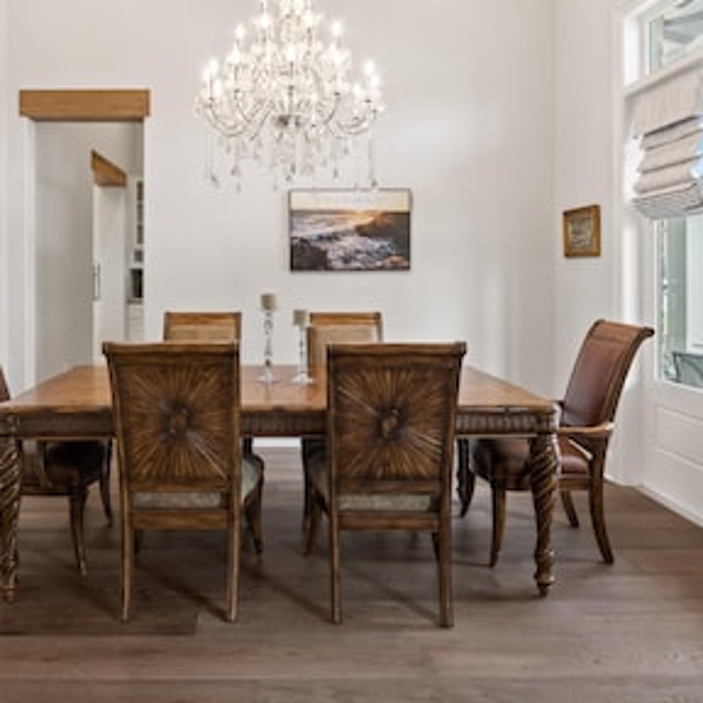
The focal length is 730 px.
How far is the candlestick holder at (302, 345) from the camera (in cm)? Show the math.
Edge pixels: (301, 308), (301, 383)
Actual size ≈ 33.7 cm
Size in pixels = 383 − 308 = 75 px
Distance from the camera = focal length × actual size / size in pixels = 730 × 33.7 / 75 = 328.0 cm
